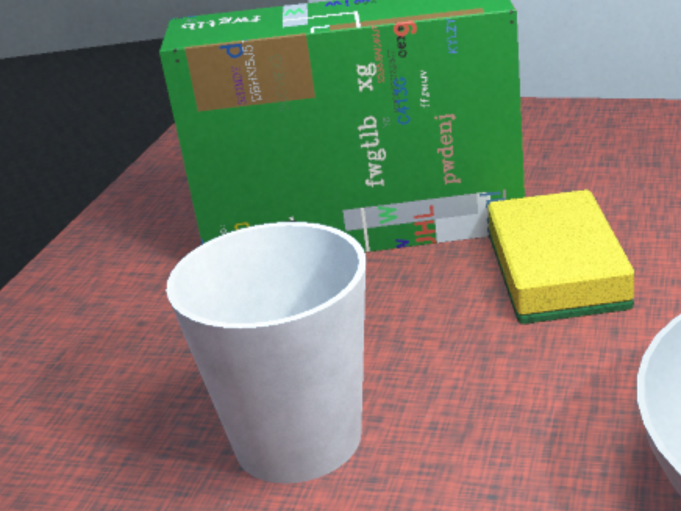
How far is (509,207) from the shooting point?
26.41 inches

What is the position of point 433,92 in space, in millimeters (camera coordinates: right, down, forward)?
(57, -99, 643)

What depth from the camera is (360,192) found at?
2.215 ft

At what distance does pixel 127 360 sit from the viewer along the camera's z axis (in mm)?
626

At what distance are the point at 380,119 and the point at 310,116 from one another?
0.141 ft

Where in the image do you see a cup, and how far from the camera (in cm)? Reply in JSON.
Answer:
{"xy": [283, 364], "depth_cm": 46.9}

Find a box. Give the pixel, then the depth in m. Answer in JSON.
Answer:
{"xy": [352, 114], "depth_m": 0.648}

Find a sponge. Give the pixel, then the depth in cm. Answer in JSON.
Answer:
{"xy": [559, 257], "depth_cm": 61.1}

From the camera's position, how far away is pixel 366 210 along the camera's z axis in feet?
2.236

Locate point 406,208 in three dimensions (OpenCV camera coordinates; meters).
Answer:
(0.043, -0.030, 0.682)

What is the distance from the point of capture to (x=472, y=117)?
652 millimetres

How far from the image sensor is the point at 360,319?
0.490 m

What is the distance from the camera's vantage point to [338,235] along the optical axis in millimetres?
515

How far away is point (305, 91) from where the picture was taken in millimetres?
640
